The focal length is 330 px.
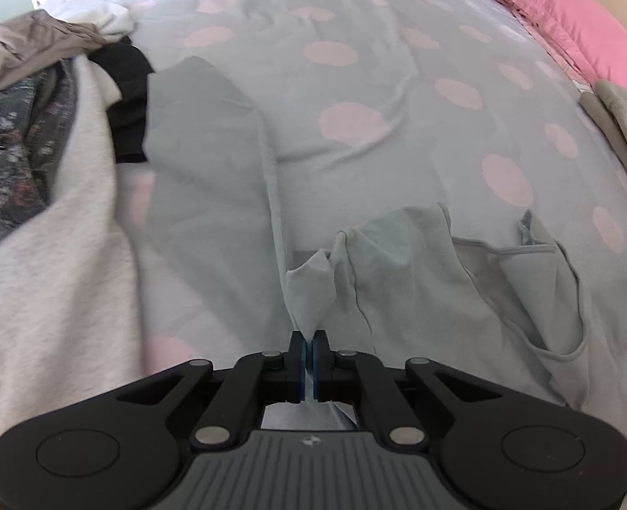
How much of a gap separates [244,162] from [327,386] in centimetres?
20.2

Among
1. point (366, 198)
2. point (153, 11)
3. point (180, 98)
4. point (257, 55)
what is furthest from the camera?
point (153, 11)

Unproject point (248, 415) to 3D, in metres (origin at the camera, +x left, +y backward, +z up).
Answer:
(0.015, -0.070, -0.037)

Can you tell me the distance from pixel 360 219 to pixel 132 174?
0.638ft

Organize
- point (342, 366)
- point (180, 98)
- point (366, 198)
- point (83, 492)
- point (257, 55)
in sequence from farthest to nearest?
point (257, 55) > point (180, 98) > point (366, 198) > point (342, 366) > point (83, 492)

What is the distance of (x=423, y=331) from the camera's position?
194mm

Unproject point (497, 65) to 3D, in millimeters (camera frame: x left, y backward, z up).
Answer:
(-302, -421, 314)

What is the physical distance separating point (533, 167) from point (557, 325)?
0.204 m

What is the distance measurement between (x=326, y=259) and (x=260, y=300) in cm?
5.8

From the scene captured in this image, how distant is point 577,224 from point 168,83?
0.473 m

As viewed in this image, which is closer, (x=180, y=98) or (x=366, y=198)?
(x=366, y=198)

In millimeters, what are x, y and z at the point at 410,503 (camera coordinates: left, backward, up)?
(-16, -41, -40)

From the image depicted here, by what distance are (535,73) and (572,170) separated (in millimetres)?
263

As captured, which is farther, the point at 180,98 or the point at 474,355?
the point at 180,98

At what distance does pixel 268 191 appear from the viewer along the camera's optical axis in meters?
0.238

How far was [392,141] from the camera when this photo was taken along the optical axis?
0.295 m

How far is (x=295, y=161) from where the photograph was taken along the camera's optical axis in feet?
0.873

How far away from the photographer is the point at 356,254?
18.6 cm

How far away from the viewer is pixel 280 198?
245 millimetres

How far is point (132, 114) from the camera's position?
27.1 centimetres

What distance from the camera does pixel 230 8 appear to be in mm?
419

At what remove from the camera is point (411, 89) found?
0.344 meters

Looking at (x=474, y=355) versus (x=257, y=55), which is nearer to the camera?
(x=474, y=355)
